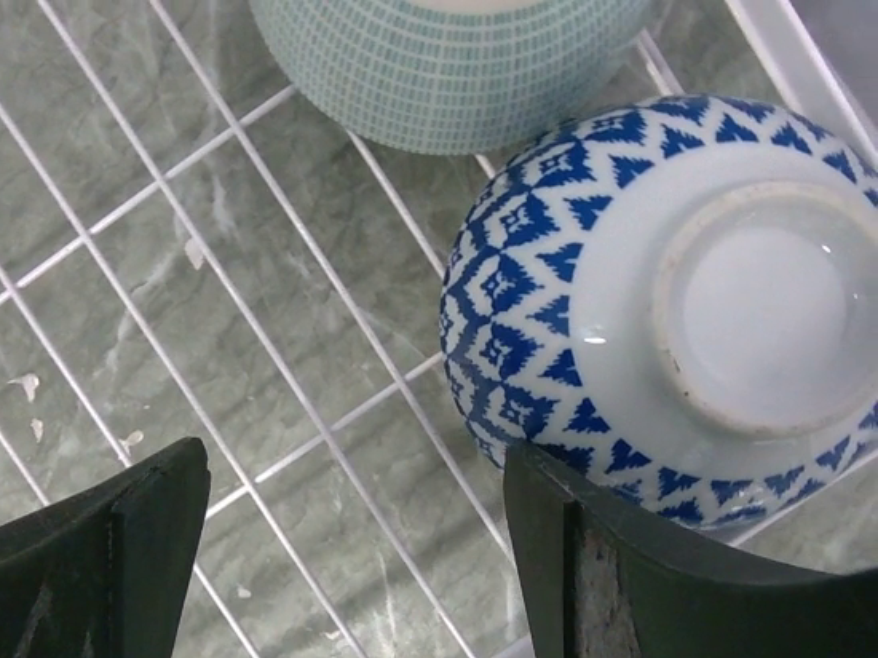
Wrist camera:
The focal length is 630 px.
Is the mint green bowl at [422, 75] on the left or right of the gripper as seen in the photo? right
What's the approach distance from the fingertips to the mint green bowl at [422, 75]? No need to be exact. around 6 centimeters
